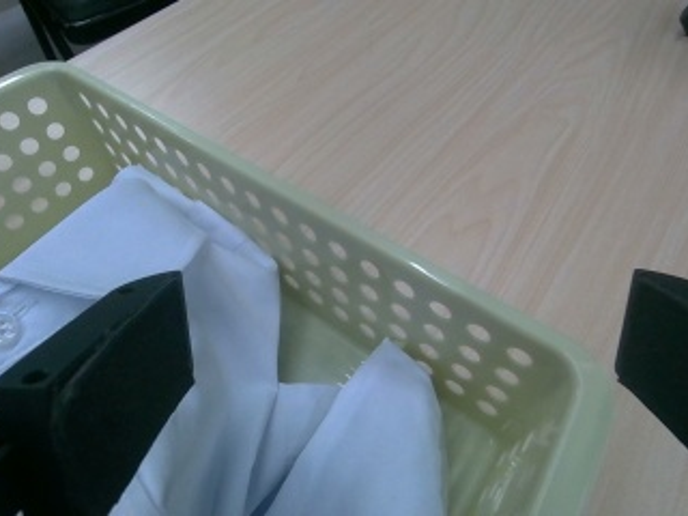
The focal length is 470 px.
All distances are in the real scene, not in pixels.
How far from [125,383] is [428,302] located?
11.1 centimetres

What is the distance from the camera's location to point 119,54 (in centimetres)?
39.1

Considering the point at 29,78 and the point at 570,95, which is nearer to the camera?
the point at 29,78

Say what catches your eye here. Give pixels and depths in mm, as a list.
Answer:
- collar [149,231]: 178 mm

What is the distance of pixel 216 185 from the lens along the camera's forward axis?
0.689 feet

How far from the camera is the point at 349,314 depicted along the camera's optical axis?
210 millimetres

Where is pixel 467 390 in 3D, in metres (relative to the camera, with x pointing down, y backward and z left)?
(0.053, -0.186, -0.050)

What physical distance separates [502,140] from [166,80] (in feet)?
0.847

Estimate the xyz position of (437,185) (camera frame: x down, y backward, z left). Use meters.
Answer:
(-0.045, -0.291, -0.059)

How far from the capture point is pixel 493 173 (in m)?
0.296

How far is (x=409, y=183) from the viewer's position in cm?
29.3

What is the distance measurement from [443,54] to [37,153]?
0.964 feet

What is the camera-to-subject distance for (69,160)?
267mm

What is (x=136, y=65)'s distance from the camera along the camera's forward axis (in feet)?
1.247

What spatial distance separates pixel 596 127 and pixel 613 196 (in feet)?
0.217

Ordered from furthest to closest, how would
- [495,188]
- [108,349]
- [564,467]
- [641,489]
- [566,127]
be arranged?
1. [566,127]
2. [495,188]
3. [641,489]
4. [564,467]
5. [108,349]

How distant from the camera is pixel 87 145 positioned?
0.269m

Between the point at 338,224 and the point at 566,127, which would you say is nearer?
the point at 338,224
